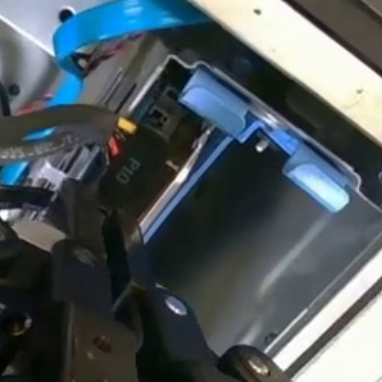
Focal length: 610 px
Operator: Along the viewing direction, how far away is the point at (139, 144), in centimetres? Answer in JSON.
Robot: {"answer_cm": 15}
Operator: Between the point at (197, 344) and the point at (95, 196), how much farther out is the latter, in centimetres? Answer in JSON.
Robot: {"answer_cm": 4}
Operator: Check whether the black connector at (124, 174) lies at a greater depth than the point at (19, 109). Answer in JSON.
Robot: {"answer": false}
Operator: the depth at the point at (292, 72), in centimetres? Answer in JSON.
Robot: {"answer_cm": 14}
